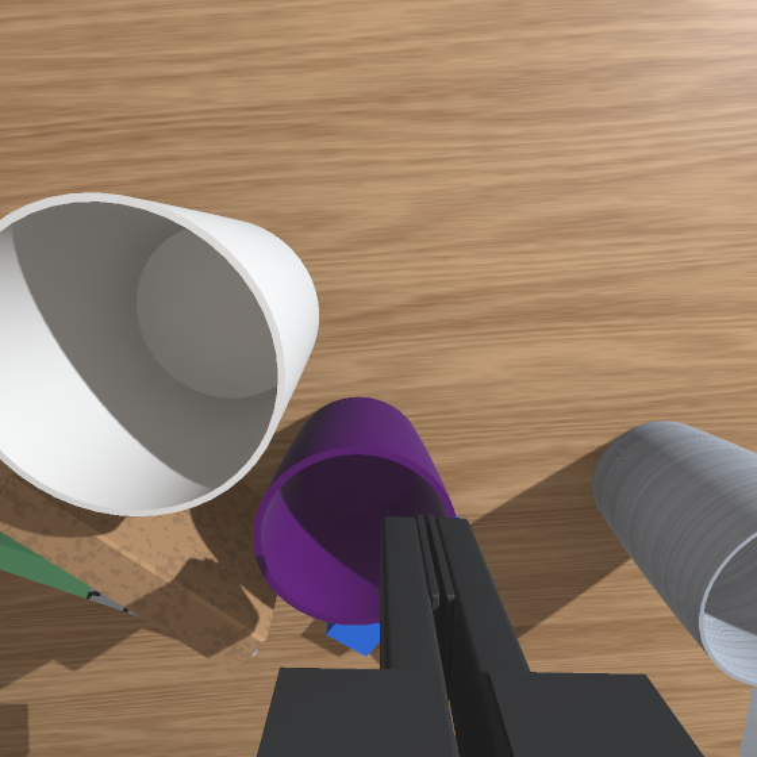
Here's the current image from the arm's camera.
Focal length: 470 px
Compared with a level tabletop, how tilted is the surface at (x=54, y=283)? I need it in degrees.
~90°

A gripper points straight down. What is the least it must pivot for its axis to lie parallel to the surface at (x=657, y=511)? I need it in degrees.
~3°

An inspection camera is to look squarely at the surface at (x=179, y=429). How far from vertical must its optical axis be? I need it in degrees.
~90°

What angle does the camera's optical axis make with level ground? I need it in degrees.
~74°

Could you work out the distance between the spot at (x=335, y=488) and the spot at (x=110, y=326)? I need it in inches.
~3.5 in

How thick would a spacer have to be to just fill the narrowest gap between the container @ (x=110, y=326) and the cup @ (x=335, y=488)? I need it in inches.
~0.4 in

